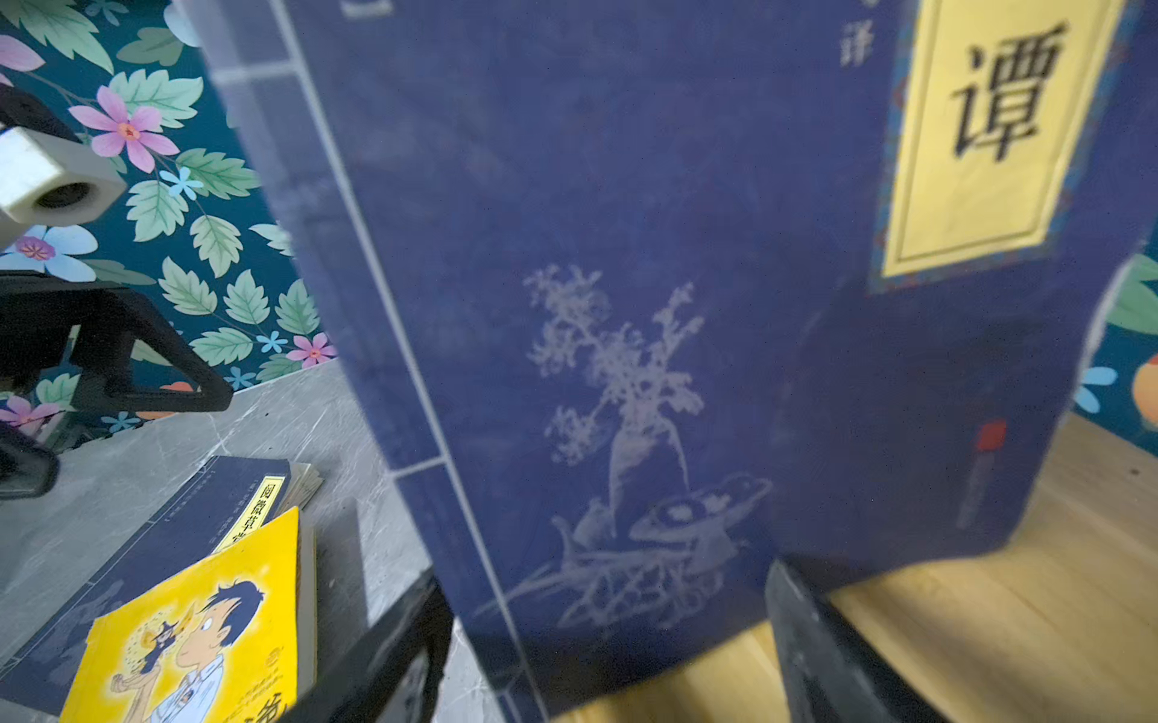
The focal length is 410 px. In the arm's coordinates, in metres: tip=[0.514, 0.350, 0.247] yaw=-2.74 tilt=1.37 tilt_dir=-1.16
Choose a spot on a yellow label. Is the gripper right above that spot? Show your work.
Yellow label: pixel (1007, 61)
Where the gripper would land: (600, 581)
Offset right in the picture ~ 0.066 m
Offset up in the picture ~ 0.031 m
Picture right, in the arm's axes = (cos(yaw), sin(yaw)) = (cos(-2.74), sin(-2.74)) = (-0.920, -0.391)
Picture up, in the arm's axes = (-sin(yaw), cos(yaw)) = (0.391, -0.920)
Move = offset right * picture right + offset up * picture up = 0.066 * (-0.920, -0.391) + 0.031 * (0.391, -0.920) = (-0.049, -0.054) m
Target = tip + move = (0.514, 0.350) + (-0.049, -0.054) = (0.465, 0.296) m
Length of the move = sqrt((-0.049)**2 + (-0.054)**2) = 0.073 m
Lined up (within 0.02 m)? 0.073 >= 0.02, so no
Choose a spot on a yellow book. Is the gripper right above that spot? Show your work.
Yellow book: pixel (207, 651)
Where the gripper would land: (600, 581)
Offset right in the picture ~ -0.273 m
Offset up in the picture ~ 0.057 m (measured in the arm's xy plane; from this camera angle, the point appears below the landing spot)
Picture right, in the arm's axes = (cos(yaw), sin(yaw)) = (cos(-2.74), sin(-2.74)) = (-0.920, -0.391)
Picture up, in the arm's axes = (-sin(yaw), cos(yaw)) = (0.391, -0.920)
Move = offset right * picture right + offset up * picture up = -0.273 * (-0.920, -0.391) + 0.057 * (0.391, -0.920) = (0.273, 0.054) m
Target = tip + move = (0.514, 0.350) + (0.273, 0.054) = (0.787, 0.404) m
Length of the move = sqrt(0.273**2 + 0.054**2) = 0.278 m
Lined up (within 0.02 m)? 0.278 >= 0.02, so no
